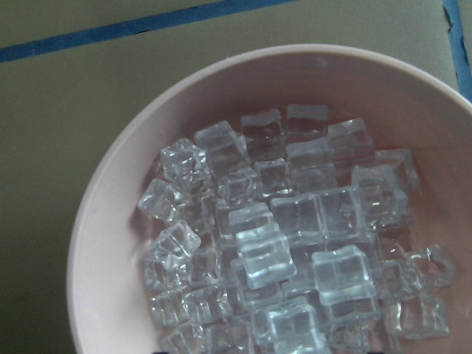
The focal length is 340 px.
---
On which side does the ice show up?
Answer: right
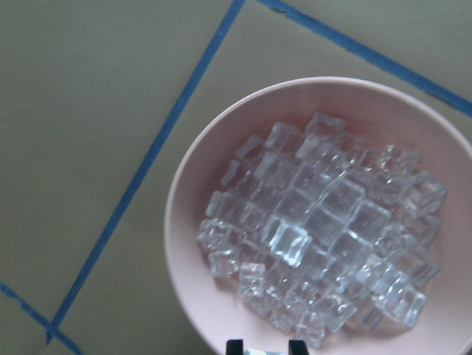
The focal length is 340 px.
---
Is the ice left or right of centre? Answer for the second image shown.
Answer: right
